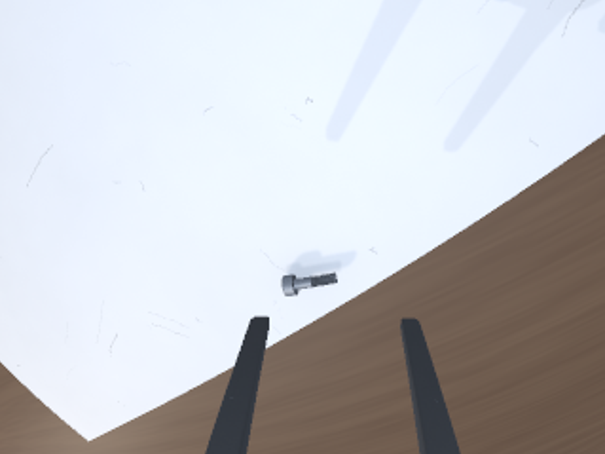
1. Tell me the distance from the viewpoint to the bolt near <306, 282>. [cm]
19.0
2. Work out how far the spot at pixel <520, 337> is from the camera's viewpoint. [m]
0.197
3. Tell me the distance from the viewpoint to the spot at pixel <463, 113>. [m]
0.155
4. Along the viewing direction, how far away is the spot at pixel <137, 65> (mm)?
165
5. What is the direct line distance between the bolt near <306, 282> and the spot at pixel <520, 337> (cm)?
11.3
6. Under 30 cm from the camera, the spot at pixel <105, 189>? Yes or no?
Yes
